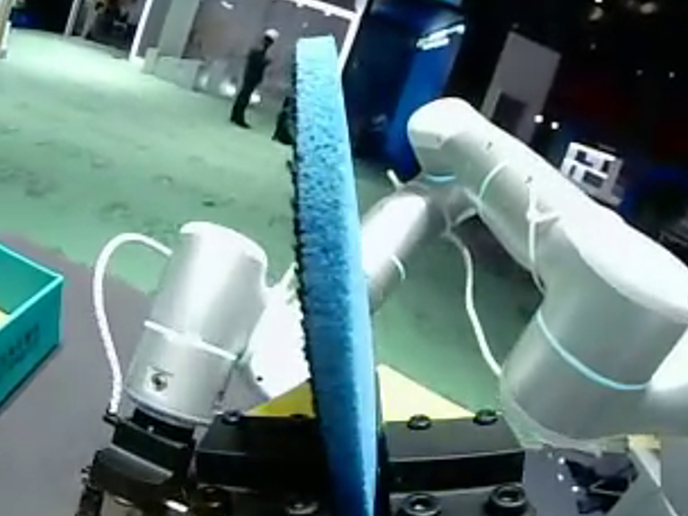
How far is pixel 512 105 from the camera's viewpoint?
5.988 metres

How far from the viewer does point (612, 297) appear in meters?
0.309

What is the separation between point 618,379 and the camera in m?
0.321

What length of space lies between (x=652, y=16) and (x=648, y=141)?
1.921 m

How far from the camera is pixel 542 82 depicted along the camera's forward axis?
5837mm

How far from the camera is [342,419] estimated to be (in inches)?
2.82

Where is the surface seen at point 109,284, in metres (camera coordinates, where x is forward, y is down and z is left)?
(1.007, 0.072, 0.535)

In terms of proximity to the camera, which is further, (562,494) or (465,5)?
(465,5)

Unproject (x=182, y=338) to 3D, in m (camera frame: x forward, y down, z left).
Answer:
(0.410, 0.074, 0.145)

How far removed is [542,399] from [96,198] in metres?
3.433

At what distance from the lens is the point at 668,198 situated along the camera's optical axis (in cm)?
483.7

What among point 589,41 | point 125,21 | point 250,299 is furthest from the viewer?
point 125,21

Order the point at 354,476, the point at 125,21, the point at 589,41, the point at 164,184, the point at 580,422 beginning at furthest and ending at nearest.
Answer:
the point at 125,21, the point at 589,41, the point at 164,184, the point at 580,422, the point at 354,476

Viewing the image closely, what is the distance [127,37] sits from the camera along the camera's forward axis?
650.7 cm

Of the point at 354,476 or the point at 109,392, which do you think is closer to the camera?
the point at 354,476

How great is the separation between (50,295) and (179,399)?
43.2 cm

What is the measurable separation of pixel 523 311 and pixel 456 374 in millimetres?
1588

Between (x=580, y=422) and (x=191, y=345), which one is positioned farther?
(x=191, y=345)

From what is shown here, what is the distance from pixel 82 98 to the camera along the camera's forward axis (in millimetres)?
4992

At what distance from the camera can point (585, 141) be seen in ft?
18.671

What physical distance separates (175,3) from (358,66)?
3109 millimetres

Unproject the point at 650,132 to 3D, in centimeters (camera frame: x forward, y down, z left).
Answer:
(520.0, -154.8, -401.5)

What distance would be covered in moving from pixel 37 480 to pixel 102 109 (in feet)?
17.891
